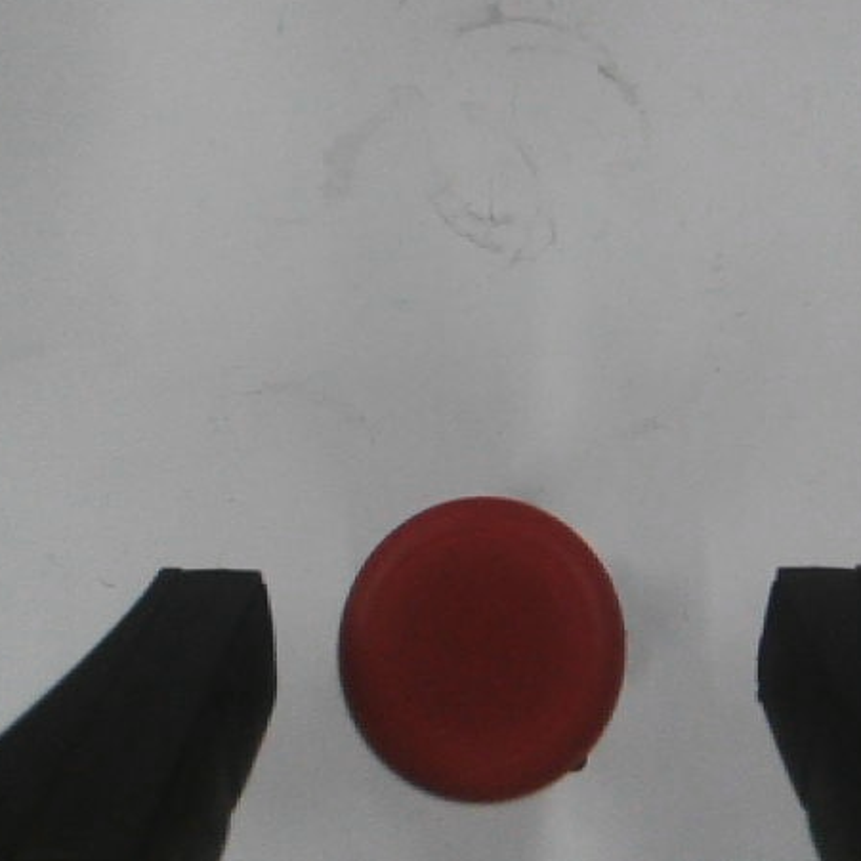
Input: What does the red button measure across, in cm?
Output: 4.4 cm.
